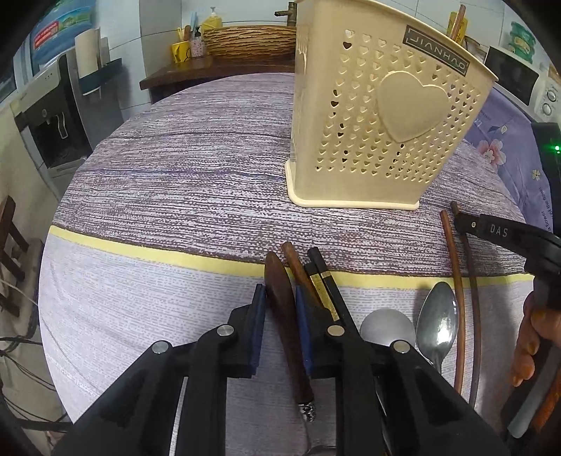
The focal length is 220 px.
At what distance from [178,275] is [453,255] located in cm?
23.0

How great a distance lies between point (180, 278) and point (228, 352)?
0.080 metres

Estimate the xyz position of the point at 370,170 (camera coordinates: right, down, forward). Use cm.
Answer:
(6.6, -4.8, 14.5)

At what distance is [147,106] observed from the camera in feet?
2.060

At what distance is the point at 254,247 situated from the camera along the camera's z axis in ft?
0.486

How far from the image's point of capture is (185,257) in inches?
5.50

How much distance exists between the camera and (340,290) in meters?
0.133

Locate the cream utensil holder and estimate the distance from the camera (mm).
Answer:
[378,119], 107 mm

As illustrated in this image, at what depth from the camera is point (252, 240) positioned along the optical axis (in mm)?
151

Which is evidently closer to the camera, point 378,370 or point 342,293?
point 378,370

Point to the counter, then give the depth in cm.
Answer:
(157, 182), 18.0 cm

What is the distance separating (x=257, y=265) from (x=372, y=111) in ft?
0.398

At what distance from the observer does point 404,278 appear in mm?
141

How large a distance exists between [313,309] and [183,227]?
0.375ft

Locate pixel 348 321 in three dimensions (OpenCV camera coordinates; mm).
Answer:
(41, 52, 118)

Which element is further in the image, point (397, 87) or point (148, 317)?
point (148, 317)

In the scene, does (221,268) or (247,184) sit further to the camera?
(247,184)

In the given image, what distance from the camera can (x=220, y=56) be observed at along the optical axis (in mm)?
539

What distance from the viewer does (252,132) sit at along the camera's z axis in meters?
0.234

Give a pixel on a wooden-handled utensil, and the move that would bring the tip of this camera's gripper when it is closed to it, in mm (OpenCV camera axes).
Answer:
(285, 326), offset (3, 15, -20)
